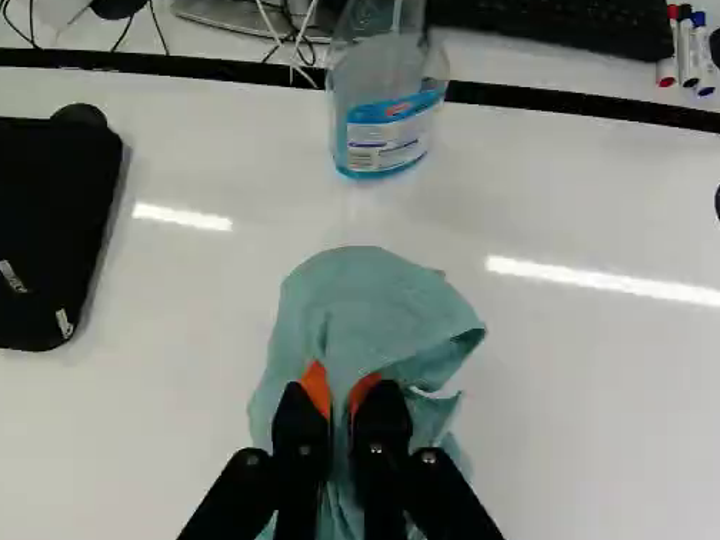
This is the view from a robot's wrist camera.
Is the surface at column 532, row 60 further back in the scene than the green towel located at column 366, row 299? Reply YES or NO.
YES
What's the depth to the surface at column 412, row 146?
37.9 centimetres
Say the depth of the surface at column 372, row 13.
25.8 centimetres
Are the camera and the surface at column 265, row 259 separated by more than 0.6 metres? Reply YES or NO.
NO
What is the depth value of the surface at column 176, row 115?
42.4 centimetres
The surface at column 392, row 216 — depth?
40.2 centimetres
